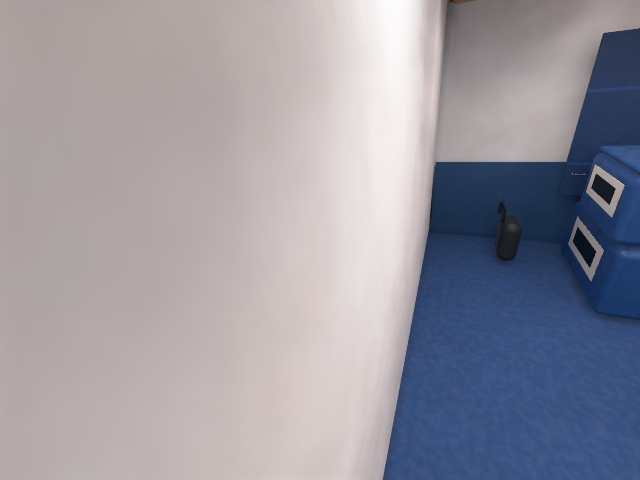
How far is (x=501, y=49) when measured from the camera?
8.775 feet

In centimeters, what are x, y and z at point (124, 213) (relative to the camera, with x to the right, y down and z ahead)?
(-9.9, -1.3, 15.2)

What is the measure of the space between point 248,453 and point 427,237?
3500mm

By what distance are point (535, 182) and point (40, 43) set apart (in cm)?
365.9

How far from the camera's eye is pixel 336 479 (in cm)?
61.1

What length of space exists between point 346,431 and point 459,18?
3362mm

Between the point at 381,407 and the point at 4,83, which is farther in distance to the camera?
the point at 381,407

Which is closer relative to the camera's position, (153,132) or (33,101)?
(33,101)

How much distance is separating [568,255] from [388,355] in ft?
8.423

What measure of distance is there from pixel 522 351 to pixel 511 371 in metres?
0.211

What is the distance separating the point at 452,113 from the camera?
119.84 inches

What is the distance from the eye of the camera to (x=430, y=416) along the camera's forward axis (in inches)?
67.04

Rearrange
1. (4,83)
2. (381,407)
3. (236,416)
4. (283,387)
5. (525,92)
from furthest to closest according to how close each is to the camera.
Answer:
(525,92), (381,407), (283,387), (236,416), (4,83)

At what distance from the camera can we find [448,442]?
1.576 metres

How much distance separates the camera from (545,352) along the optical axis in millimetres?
1998

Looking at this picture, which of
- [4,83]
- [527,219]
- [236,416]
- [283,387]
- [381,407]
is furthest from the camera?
[527,219]

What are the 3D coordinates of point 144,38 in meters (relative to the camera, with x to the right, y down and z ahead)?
(-0.089, -0.103, 0.153)

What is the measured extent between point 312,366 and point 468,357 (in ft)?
6.534

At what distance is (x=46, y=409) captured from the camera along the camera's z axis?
0.129m

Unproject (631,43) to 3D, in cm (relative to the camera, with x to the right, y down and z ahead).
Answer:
(234.5, -147.9, 225.5)

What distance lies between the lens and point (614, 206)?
2.031 metres

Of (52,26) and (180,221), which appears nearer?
(52,26)

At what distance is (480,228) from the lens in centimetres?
337.3
